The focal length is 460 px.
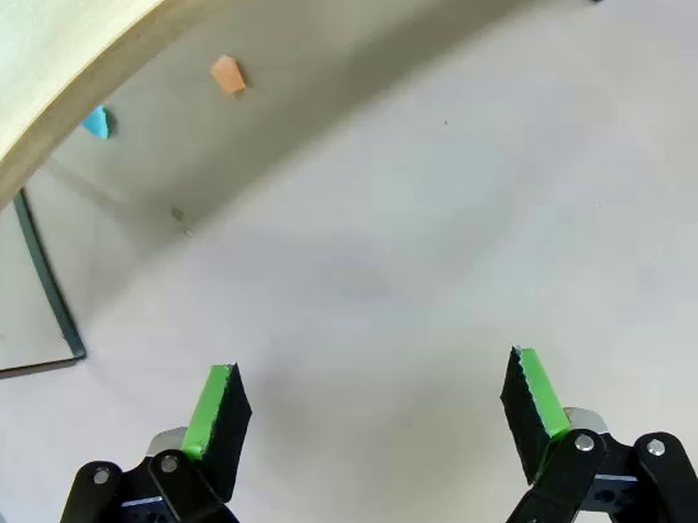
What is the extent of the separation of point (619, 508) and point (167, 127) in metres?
0.28

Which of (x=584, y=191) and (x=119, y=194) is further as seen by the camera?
(x=119, y=194)

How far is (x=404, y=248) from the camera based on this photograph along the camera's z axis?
23.3 centimetres

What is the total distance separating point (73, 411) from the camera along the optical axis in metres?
0.26

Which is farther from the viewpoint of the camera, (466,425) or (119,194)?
(119,194)

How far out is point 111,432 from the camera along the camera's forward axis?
0.26 metres

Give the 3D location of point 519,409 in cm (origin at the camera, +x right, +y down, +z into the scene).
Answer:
(4.8, 4.3, 12.2)

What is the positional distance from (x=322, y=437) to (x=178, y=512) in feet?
0.54

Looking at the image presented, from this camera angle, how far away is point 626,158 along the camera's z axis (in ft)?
0.71

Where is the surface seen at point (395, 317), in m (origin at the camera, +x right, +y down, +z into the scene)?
(0.023, 0.028, 0.232)

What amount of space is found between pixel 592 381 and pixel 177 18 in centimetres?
24.0

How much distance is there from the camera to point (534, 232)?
22.3 cm

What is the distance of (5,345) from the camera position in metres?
0.27

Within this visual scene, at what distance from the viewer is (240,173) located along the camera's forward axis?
0.25m

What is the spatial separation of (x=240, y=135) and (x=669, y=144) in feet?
0.80

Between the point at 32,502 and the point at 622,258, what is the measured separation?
44.2cm

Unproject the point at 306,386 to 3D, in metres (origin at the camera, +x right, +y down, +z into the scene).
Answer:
(-0.023, 0.066, 0.238)

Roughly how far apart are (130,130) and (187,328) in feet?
0.42

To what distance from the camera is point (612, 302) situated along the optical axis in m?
0.21

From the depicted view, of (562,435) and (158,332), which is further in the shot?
(158,332)

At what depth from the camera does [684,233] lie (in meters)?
0.21
